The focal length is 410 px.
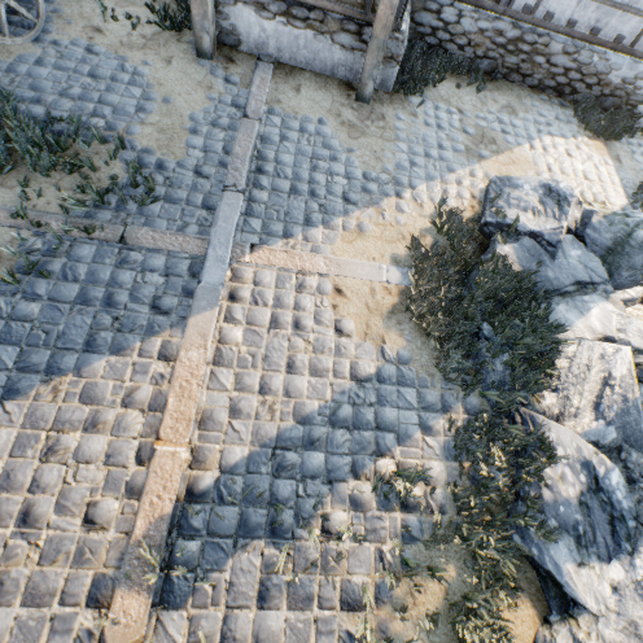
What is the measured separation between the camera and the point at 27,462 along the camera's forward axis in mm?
3897

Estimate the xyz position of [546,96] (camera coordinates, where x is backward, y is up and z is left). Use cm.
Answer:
(-759, 450, -450)

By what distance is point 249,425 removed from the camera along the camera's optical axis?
4266 mm

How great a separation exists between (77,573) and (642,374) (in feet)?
20.5

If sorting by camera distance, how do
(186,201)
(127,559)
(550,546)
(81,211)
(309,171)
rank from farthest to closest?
(309,171) > (186,201) > (81,211) > (550,546) > (127,559)

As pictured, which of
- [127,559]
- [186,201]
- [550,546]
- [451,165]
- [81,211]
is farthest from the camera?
[451,165]

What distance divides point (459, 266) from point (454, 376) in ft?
4.60

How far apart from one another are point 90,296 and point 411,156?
4.81 m

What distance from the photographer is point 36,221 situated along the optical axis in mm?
4834

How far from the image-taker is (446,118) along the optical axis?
6790mm

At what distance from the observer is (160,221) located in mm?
5083

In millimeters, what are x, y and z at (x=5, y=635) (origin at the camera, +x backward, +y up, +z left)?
(-3440, -2267, 2280)

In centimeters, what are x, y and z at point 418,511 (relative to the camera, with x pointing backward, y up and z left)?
(-416, -183, -96)

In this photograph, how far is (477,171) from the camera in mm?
6341

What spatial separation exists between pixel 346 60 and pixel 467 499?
6563mm

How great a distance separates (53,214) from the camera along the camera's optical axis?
4.90m

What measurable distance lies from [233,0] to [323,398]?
6.02 metres

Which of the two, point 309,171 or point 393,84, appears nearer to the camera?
point 309,171

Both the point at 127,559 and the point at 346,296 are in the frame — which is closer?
the point at 127,559

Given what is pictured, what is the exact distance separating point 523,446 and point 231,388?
3.08 metres

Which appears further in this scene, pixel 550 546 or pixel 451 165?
pixel 451 165

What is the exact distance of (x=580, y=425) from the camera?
4.69 meters

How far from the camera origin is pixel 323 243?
5.31m
